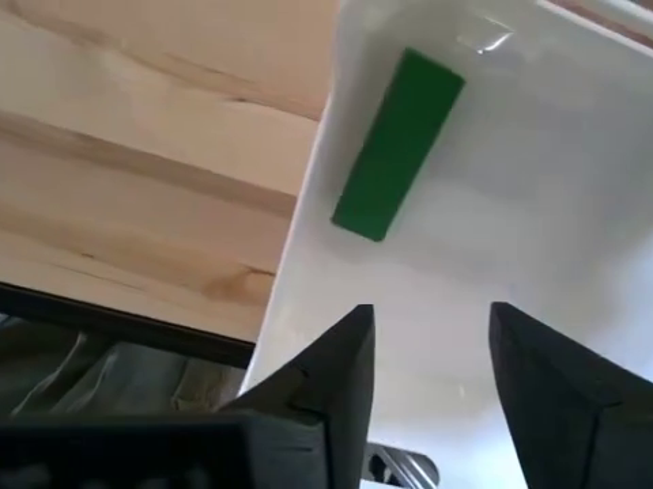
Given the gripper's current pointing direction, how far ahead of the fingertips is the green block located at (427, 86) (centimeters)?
Roughly 8.1 centimeters ahead of the tips.
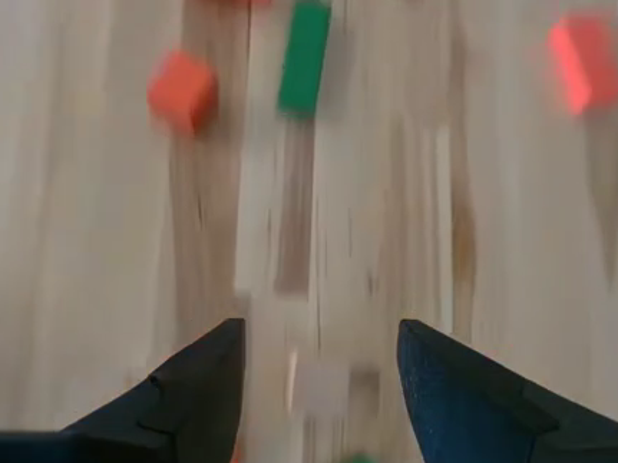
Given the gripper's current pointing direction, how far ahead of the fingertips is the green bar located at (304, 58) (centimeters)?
Roughly 20.9 centimeters ahead of the tips.
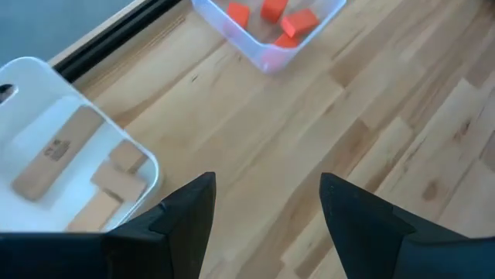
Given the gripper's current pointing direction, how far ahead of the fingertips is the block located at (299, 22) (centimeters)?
Roughly 30.5 centimeters ahead of the tips.
